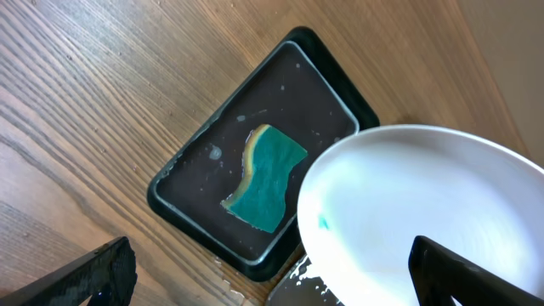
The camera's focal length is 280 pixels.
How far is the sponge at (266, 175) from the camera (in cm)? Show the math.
Real size ≈ 12.1 cm
Edges: (246, 222), (284, 134)
Size in pixels = √((284 − 246)² + (222 − 134)²) = 96 px
Distance from the camera = focal length × real size ÷ size in pixels = 280 × 12.1 ÷ 96 = 35.3 cm
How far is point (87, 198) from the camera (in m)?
0.281
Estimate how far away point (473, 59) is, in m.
0.512
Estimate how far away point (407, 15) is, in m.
0.436
